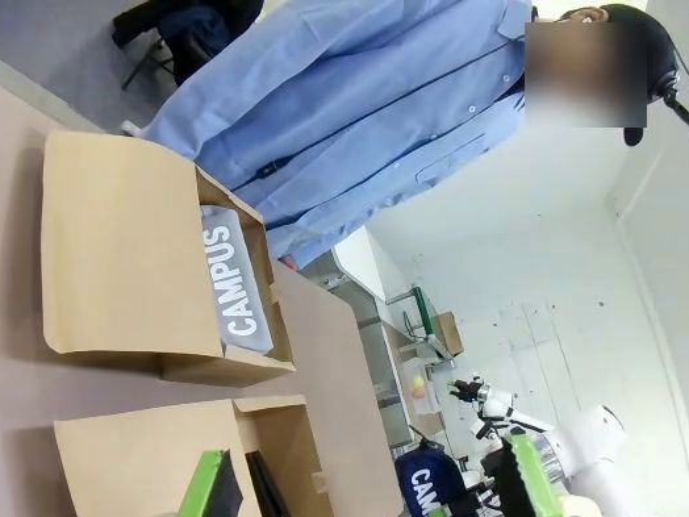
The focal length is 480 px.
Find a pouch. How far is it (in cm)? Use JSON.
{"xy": [237, 282], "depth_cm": 54.1}
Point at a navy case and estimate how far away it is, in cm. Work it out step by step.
Position in the image: (439, 493)
Endpoints: (411, 514), (466, 491)
Apparent size = sqrt((466 - 411)**2 + (514 - 491)**2) = 60 px
Actual size ~ 9.9 cm
Depth = focal length * actual size / apparent size = 480 * 9.9 / 60 = 79.2 cm
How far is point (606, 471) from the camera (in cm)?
68.6
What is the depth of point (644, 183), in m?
2.860
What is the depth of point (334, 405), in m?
0.964
